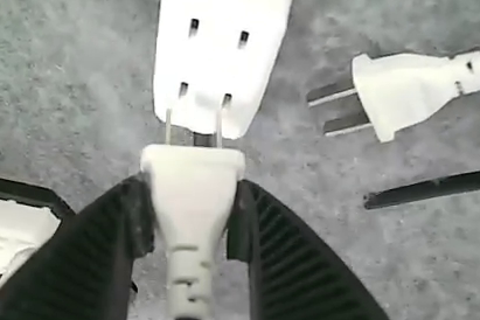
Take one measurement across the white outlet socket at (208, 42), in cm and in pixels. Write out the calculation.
True size ≈ 3.2 cm
Opposite edges: (157, 30), (274, 59)
Apparent size = √((274 - 157)² + (59 - 30)²) = 121 px
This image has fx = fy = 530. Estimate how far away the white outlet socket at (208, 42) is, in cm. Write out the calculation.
Distance from the camera = focal length · true size / apparent size = 530 · 3.2 / 121 = 14.0 cm
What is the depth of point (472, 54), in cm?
14.2
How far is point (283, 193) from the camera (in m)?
0.192
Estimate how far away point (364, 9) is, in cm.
14.4
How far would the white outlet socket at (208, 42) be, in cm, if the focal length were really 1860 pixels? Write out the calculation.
Distance from the camera = focal length · true size / apparent size = 1860 · 3.2 / 121 = 49.2 cm
